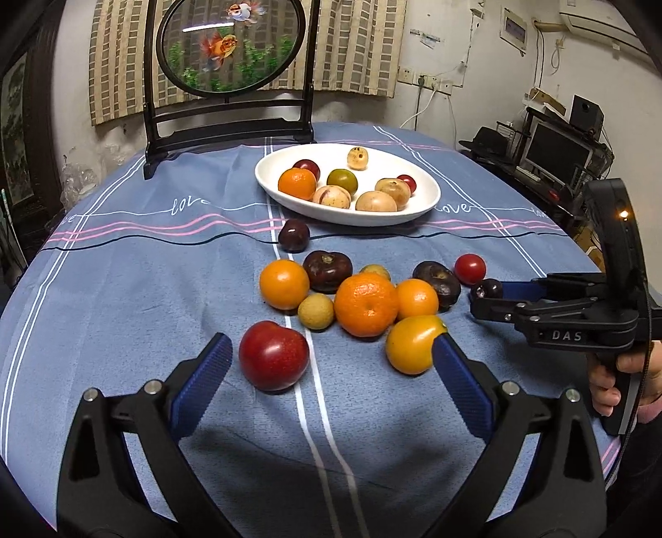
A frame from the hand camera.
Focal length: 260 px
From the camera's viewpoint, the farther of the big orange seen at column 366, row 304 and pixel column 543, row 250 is pixel column 543, row 250.
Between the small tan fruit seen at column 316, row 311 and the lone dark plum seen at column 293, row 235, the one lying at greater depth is the lone dark plum.
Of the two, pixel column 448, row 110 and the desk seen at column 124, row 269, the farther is pixel column 448, row 110.
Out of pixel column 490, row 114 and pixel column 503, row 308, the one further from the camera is pixel column 490, row 114.
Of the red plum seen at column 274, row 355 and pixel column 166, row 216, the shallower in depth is the red plum seen at column 274, row 355.
